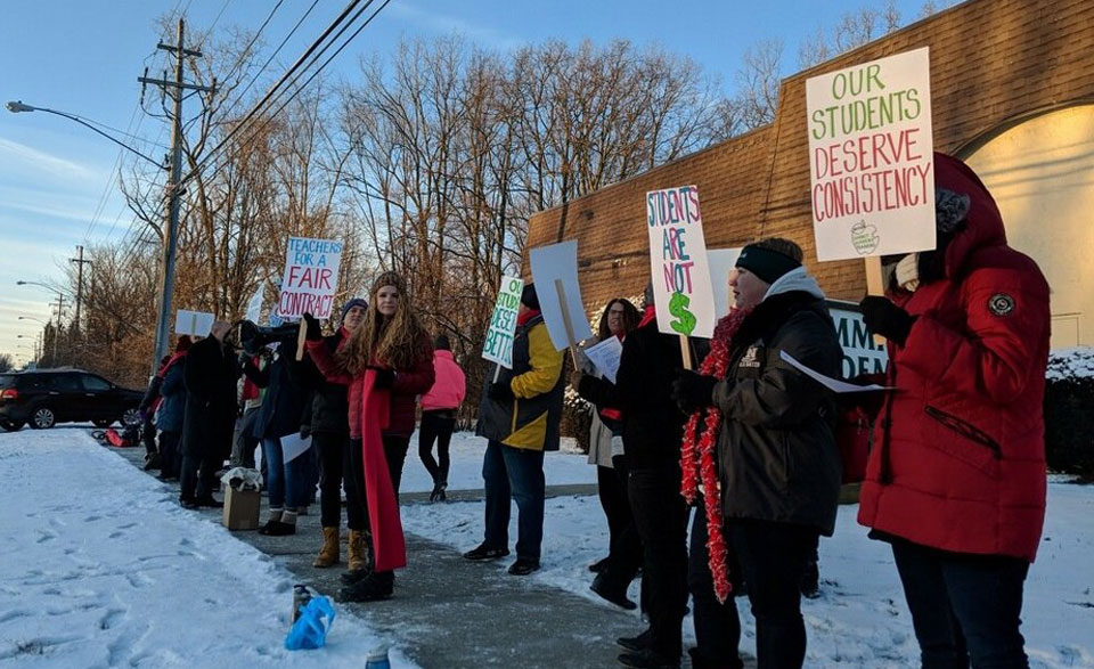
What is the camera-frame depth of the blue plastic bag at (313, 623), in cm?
390.0
